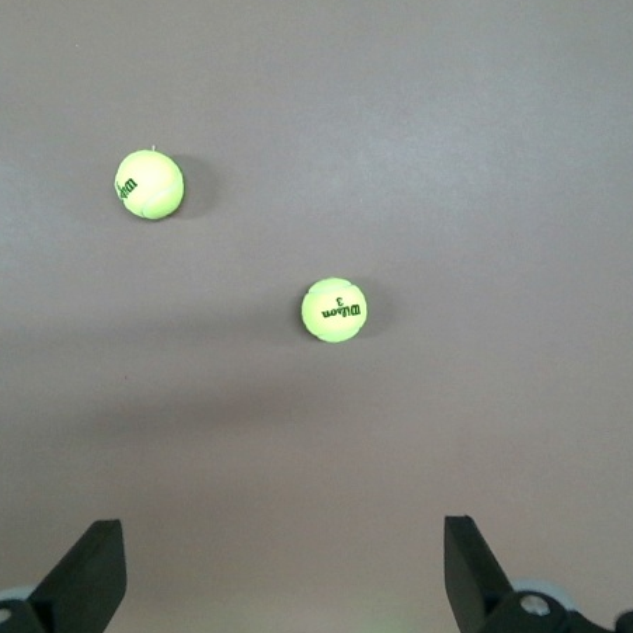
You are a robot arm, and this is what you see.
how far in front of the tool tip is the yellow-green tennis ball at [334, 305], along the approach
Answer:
39.4 cm
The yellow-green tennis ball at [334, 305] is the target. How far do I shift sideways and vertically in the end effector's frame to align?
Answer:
2.9 cm to the right and 3.9 cm up
